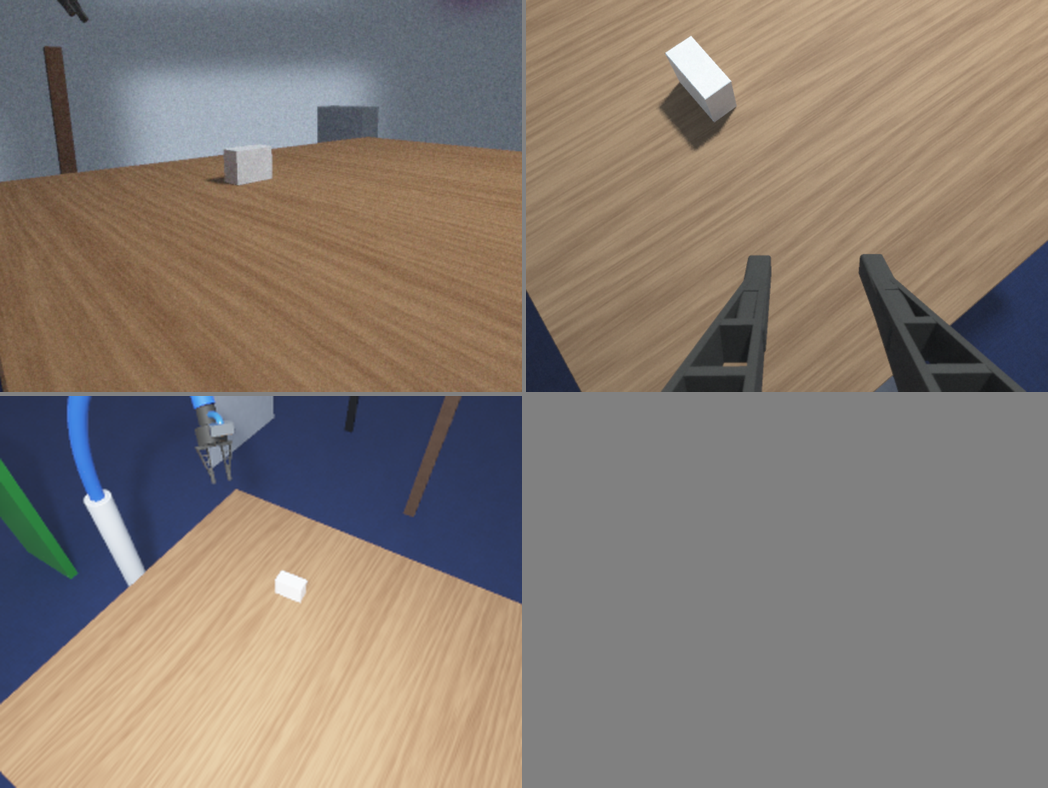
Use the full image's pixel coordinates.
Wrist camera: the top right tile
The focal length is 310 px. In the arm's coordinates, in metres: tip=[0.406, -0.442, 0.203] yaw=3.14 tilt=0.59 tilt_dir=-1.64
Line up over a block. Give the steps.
Block: pixel (702, 78)
Spot straight below the gripper: (786, 264)
Gap right in the picture ≈ -0.091 m
Gap up in the picture ≈ 0.198 m
Picture right, in the arm's axes = (cos(yaw), sin(yaw)) = (cos(3.14), sin(3.14)) = (-1.000, 0.002)
Picture up, in the arm's axes = (-sin(yaw), cos(yaw)) = (-0.002, -1.000)
Move = gap right · picture right + gap up · picture up = -0.091 · (-1.000, 0.002) + 0.198 · (-0.002, -1.000) = (0.091, -0.198) m
Goal = tip + move = (0.406, -0.442) + (0.091, -0.198) = (0.497, -0.640) m
Distance to move = √(0.091² + (-0.198)²) = 0.218 m
Lined up before moving (within 0.02 m)? 0.218 ≥ 0.02, so no
